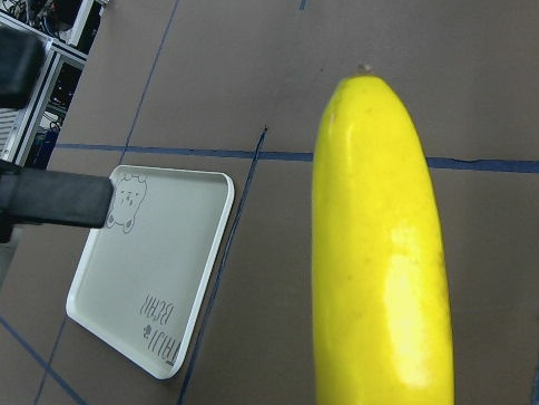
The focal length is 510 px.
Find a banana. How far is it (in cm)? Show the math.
Location: (379, 282)
Opposite edges: (312, 273), (444, 269)
Apparent size = √((444 - 312)² + (273 - 269)²) = 132 px
Real size ≈ 3.8 cm
Depth = focal length · real size / apparent size = 510 · 3.8 / 132 = 14.7 cm
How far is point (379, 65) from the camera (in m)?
0.557
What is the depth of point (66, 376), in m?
0.824
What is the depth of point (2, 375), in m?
1.002
